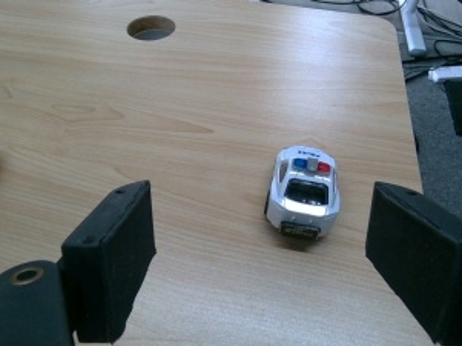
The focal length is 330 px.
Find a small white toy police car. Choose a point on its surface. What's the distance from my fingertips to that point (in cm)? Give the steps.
Where the fingertips would meet: at (257, 203), depth ≈ 11.2 cm
Small white toy police car: at (303, 191), depth ≈ 18.7 cm
Forward = object depth − fingertip depth = 18.7 − 11.2 = 7.5 cm
Right of the fingertips ≈ 3.1 cm
Down from the fingertips ≈ -0.2 cm
Straight-line distance = √(forward² + right² + down²) = √(7.5² + 3.1² + (-0.2)²) = 8.1 cm
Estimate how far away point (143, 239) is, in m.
0.09
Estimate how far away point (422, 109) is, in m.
1.23
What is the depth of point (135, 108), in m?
0.27
